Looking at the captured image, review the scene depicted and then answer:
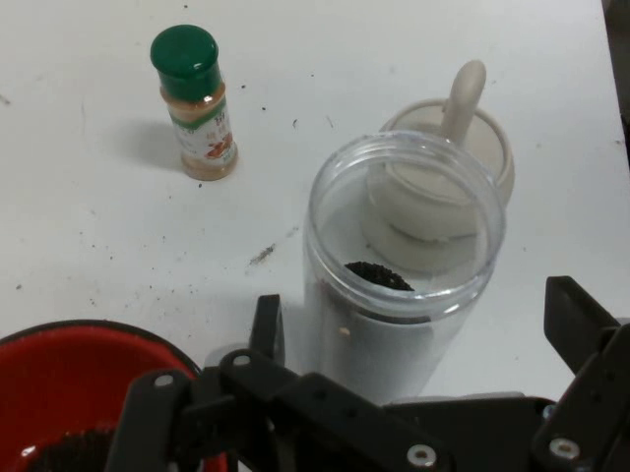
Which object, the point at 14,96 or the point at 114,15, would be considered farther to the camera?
the point at 114,15

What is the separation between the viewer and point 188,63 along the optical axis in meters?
0.32

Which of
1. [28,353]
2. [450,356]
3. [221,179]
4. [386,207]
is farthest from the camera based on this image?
[221,179]

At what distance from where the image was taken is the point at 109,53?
459 mm

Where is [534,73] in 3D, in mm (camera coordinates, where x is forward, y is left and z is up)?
(456, -166, 124)

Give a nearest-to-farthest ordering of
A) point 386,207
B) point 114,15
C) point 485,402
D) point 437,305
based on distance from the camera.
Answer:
point 485,402 → point 437,305 → point 386,207 → point 114,15

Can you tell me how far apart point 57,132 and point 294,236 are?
18.6 cm

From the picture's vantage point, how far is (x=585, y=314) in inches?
6.19

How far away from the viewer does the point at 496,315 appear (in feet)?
1.18

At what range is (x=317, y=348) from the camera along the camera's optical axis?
1.140ft

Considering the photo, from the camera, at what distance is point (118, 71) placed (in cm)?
45.0

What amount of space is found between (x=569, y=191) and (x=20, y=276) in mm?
357

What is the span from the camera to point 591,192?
403 mm

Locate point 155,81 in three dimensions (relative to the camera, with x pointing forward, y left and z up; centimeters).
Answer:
(44.6, 12.0, 11.5)

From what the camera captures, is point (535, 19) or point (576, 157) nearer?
point (576, 157)

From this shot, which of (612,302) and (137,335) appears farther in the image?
(612,302)

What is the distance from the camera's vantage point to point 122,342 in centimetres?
28.6

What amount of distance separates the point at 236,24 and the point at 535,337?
32.4cm

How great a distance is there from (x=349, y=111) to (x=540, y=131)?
0.14 metres

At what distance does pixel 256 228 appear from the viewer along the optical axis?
38.6 cm

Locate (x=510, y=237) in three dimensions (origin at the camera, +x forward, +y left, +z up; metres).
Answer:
(0.385, -0.125, -0.001)

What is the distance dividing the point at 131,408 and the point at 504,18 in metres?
0.46

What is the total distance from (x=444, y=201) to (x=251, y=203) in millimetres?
142
